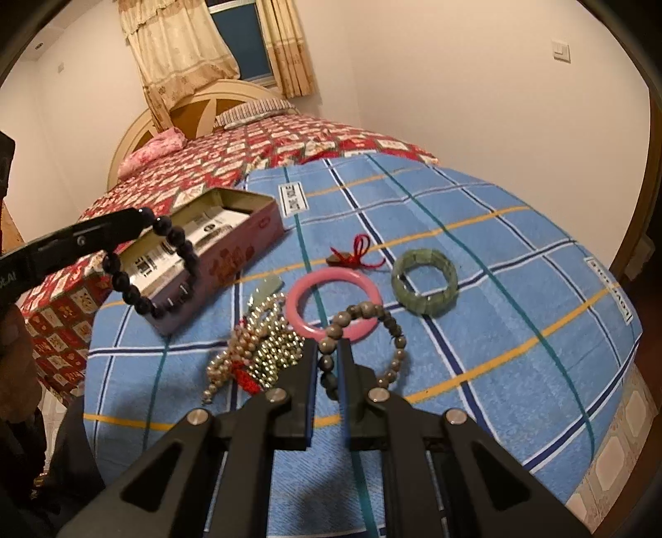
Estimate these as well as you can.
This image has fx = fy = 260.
What's the distance to the spot at column 407, row 291 from the camera position?
18.8 cm.
Does the spot at column 183, row 412 appear deeper in the image than the spot at column 394, row 172?
No.
How far from the camera would you say the spot at column 422, row 125 is?
141.1 cm.
Can you tell how far the spot at column 198, row 192 is from the camera?
50.8 cm.
Guess how far the spot at column 289, row 175 is from the lens.
41.9 cm.
